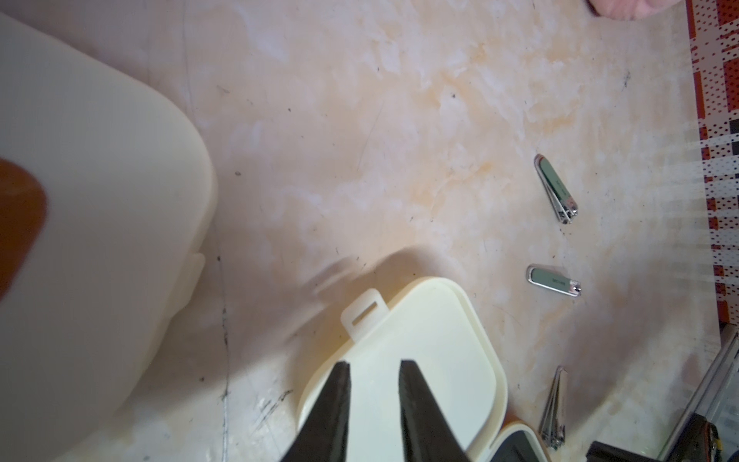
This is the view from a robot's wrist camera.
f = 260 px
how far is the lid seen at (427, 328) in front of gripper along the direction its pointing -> The lid seen at (427, 328) is 4.5 centimetres ahead.
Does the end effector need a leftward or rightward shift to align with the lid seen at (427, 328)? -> Confirmed: right.
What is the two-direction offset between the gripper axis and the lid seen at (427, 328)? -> Go 3.1 centimetres to the right and 2.6 centimetres down.
